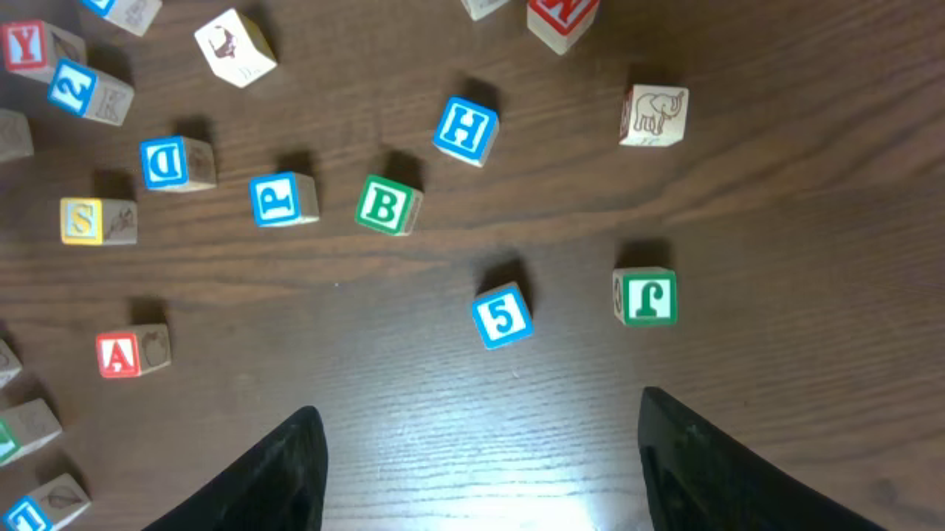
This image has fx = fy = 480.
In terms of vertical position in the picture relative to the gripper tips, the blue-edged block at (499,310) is further up.
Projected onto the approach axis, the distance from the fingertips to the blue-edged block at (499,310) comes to 6.9 inches.
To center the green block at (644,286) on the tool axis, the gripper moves 3.9 inches to the right and 2.2 inches down.
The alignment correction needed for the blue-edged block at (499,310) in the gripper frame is 0.7 inches to the right and 2.8 inches down.
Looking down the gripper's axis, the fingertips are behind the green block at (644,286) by 6.8 inches.
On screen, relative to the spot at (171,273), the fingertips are lower.
